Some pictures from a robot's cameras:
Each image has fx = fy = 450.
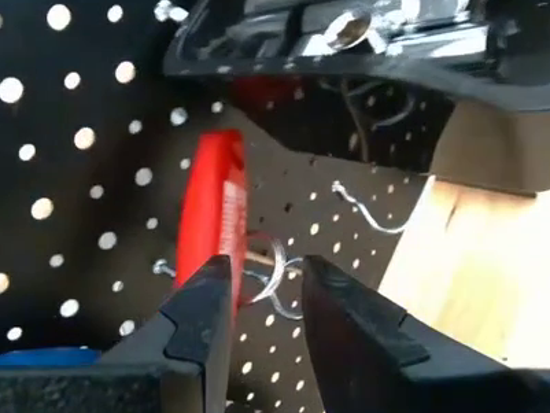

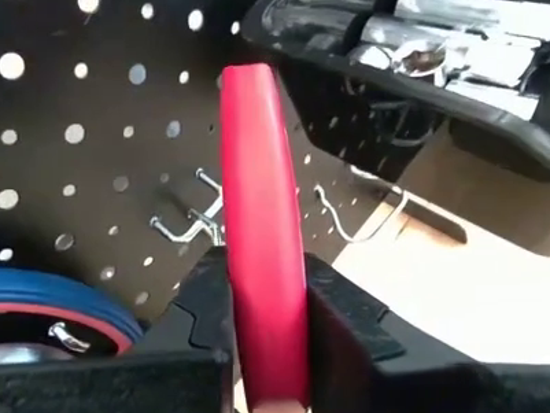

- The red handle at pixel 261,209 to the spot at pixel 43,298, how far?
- 0.070 m
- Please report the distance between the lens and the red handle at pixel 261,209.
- 0.081 m
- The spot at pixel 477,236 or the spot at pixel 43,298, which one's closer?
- The spot at pixel 43,298
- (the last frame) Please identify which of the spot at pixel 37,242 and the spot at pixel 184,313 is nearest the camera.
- The spot at pixel 184,313
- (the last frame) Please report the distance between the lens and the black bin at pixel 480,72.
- 0.157 m
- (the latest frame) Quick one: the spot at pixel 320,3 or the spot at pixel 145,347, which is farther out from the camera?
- The spot at pixel 320,3
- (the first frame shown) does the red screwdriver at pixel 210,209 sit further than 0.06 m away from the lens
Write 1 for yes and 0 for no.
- 1
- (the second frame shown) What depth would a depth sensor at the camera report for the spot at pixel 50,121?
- 0.111 m
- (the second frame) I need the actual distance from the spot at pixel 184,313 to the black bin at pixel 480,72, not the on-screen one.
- 0.136 m
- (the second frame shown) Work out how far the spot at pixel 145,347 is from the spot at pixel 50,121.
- 0.077 m
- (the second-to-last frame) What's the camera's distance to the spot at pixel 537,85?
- 0.089 m
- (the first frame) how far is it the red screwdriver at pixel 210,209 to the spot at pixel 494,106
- 0.073 m
